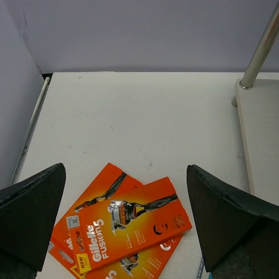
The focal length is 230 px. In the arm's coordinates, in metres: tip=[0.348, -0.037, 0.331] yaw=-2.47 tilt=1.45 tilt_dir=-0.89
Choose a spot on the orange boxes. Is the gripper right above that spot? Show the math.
Orange boxes: at (129, 224)
Where the gripper would land: (140, 239)
Gap right in the picture: about -0.019 m
Gap up in the picture: about 0.025 m
Picture right, in the arm's axes = (cos(yaw), sin(yaw)) = (cos(-2.47), sin(-2.47)) = (-0.783, -0.622)
Picture up, in the arm's axes = (-sin(yaw), cos(yaw)) = (0.622, -0.783)
Move = gap right * picture right + gap up * picture up = -0.019 * (-0.783, -0.622) + 0.025 * (0.622, -0.783) = (0.030, -0.008) m
New position = tip + move = (0.348, -0.037) + (0.030, -0.008) = (0.378, -0.045) m
Length of the move = sqrt(0.030^2 + (-0.008)^2) = 0.031 m
Lined up (within 0.02 m)? 0.031 >= 0.02, so no
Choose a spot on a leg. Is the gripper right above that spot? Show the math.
Leg: at (266, 41)
Where the gripper would land: (140, 239)
Gap right in the picture: about 0.229 m
Gap up in the picture: about 0.306 m
Picture right, in the arm's axes = (cos(yaw), sin(yaw)) = (cos(-2.47), sin(-2.47)) = (-0.783, -0.622)
Picture up, in the arm's axes = (-sin(yaw), cos(yaw)) = (0.622, -0.783)
Move = gap right * picture right + gap up * picture up = 0.229 * (-0.783, -0.622) + 0.306 * (0.622, -0.783) = (0.011, -0.382) m
New position = tip + move = (0.348, -0.037) + (0.011, -0.382) = (0.359, -0.419) m
Length of the move = sqrt(0.011^2 + (-0.382)^2) = 0.382 m
Lined up (within 0.02 m)? 0.382 >= 0.02, so no
